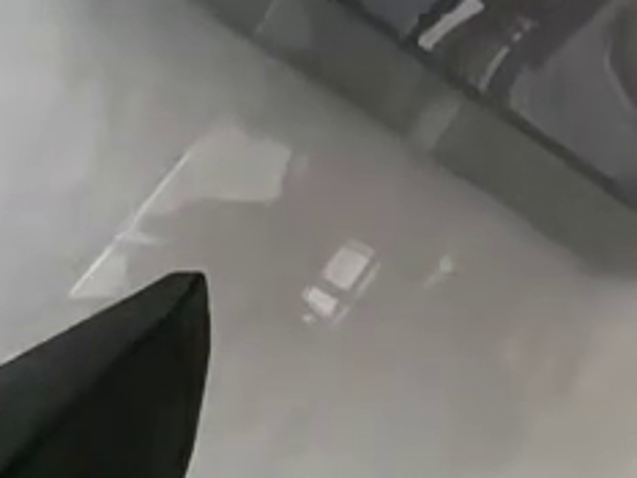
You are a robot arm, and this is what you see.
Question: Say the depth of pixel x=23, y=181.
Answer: It's about 16.3 cm away.

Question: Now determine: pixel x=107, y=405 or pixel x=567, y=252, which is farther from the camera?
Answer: Farther: pixel x=567, y=252

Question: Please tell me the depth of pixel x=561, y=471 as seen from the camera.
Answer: Depth: 17.2 cm.

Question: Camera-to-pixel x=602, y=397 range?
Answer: Estimated at 17.4 cm.

